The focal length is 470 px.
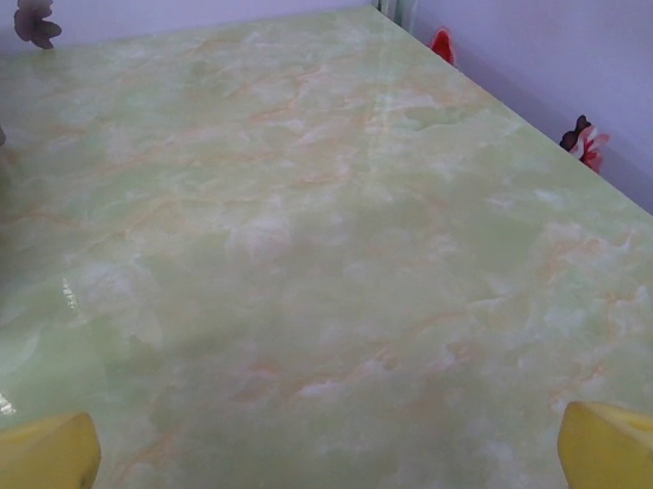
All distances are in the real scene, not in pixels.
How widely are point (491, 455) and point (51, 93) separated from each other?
1.161ft

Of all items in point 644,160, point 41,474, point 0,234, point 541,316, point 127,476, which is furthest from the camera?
point 644,160

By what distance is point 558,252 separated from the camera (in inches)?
9.16

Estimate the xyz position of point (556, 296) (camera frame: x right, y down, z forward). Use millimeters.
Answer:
(105, 24, 213)

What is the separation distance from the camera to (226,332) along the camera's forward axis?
7.64 inches

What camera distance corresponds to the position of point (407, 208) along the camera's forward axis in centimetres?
25.2

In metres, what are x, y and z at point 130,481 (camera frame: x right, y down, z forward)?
(-0.065, 0.079, 0.152)

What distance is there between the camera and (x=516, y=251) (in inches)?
9.15

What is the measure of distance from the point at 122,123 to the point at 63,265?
125 millimetres

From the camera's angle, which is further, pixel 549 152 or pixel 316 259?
pixel 549 152

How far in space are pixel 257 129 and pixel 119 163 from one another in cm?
8.7

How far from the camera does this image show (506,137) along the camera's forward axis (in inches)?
11.96

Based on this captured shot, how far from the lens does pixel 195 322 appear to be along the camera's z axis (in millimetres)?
197

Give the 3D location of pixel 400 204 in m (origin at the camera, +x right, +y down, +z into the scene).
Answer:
(0.040, -0.022, 0.254)

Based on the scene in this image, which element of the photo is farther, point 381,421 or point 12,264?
point 12,264

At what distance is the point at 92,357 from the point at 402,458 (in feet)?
0.413

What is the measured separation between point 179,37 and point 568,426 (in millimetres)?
416

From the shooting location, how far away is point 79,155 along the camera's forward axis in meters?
0.277

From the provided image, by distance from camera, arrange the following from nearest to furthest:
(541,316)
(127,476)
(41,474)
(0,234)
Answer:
(41,474) → (127,476) → (541,316) → (0,234)

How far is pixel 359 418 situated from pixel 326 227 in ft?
0.333

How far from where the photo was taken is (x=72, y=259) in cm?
21.9

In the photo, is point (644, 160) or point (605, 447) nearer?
point (605, 447)

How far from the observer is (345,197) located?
0.842 feet
